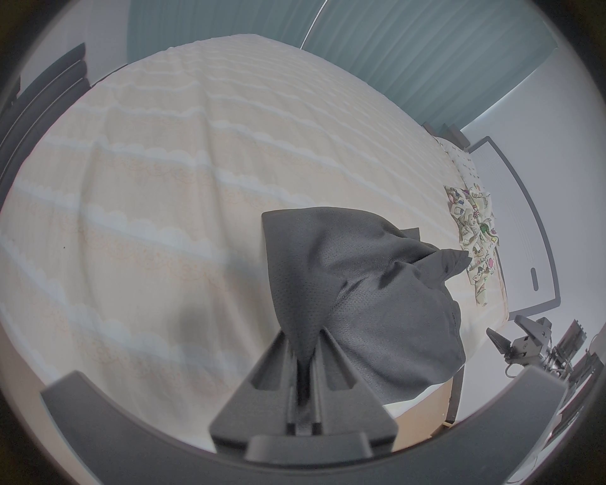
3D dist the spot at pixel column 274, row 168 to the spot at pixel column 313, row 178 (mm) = 46
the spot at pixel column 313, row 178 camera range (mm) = 181
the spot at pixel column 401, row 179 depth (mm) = 289
